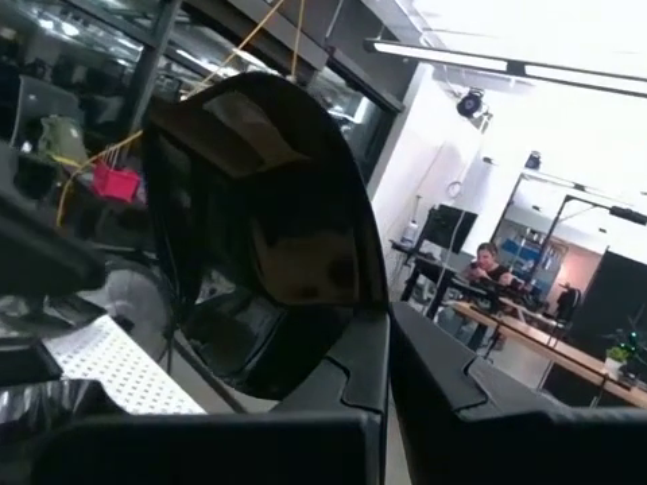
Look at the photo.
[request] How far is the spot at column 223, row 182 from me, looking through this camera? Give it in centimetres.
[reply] 13.5 cm
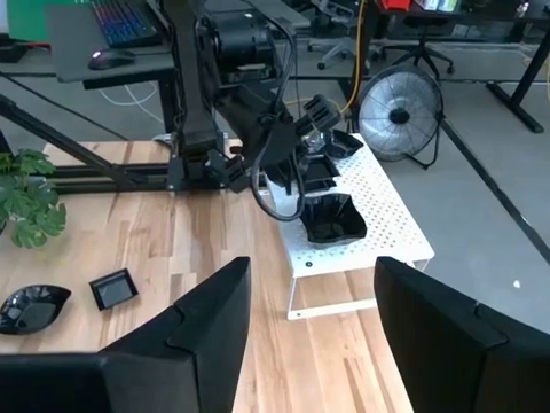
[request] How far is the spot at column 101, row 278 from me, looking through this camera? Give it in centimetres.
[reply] 63.0 cm
